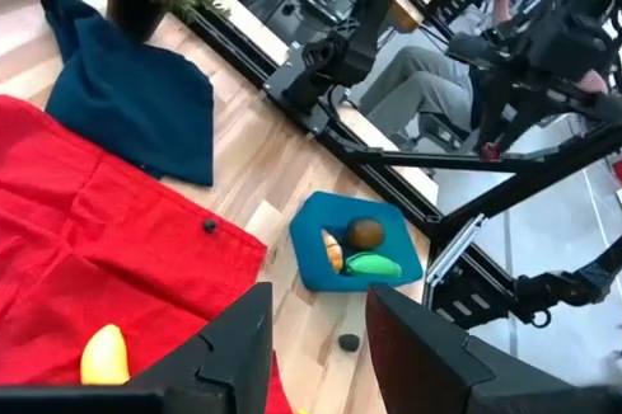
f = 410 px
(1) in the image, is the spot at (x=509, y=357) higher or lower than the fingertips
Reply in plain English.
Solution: The spot at (x=509, y=357) is lower in the image.
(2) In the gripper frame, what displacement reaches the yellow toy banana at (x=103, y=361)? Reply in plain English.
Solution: Using the gripper's own axes, the move from the fingertips to the yellow toy banana at (x=103, y=361) is 0.167 m left, 0.165 m down and 0.191 m forward.
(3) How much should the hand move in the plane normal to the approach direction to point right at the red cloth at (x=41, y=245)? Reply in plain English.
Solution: The alignment correction needed for the red cloth at (x=41, y=245) in the tool frame is 0.238 m left and 0.084 m down.
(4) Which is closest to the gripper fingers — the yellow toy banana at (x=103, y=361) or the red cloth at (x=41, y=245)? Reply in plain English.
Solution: Of the yellow toy banana at (x=103, y=361) and the red cloth, the fingers are closer to the yellow toy banana.
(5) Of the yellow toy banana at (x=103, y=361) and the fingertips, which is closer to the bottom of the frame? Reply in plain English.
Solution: The yellow toy banana at (x=103, y=361) is closer to the bottom edge than the fingertips.
